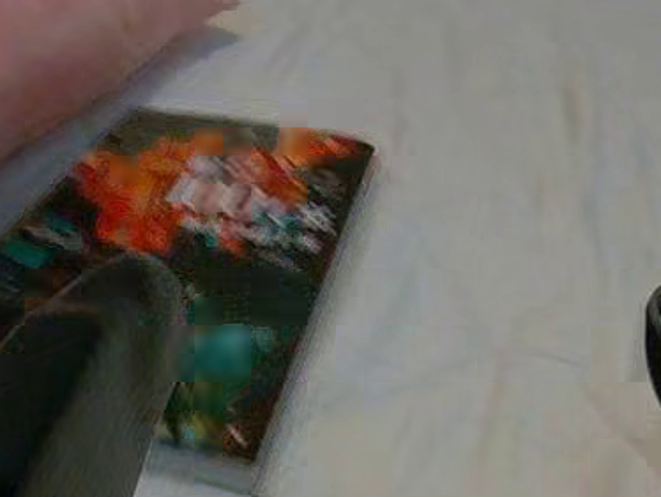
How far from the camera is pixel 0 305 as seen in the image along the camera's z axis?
30.2cm

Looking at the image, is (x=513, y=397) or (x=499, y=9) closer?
(x=513, y=397)

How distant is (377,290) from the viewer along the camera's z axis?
0.326 metres

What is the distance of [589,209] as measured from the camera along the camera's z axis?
386 mm

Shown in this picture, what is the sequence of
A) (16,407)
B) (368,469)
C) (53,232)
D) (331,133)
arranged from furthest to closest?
1. (331,133)
2. (53,232)
3. (368,469)
4. (16,407)

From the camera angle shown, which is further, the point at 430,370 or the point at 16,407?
the point at 430,370

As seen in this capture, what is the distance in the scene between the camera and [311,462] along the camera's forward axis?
0.259 m

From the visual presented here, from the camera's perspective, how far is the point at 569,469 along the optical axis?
0.262 metres

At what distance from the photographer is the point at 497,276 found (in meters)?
0.339

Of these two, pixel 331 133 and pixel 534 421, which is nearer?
pixel 534 421

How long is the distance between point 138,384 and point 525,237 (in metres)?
0.304

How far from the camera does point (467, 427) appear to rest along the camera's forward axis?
0.273 meters

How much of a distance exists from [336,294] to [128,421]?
242 mm

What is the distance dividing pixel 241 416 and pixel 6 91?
0.179 metres

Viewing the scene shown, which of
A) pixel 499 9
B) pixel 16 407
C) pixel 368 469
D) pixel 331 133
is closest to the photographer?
pixel 16 407

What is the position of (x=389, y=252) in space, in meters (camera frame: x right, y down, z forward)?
(0.028, 0.002, 0.346)

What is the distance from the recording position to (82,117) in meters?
0.414

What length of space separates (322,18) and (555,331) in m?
0.333

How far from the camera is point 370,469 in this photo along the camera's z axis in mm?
258

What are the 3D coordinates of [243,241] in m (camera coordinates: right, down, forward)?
(-0.041, -0.003, 0.337)

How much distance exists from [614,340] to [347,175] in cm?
15.6

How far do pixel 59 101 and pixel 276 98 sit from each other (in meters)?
0.134

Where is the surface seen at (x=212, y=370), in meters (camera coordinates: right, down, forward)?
(-0.045, 0.047, 0.279)
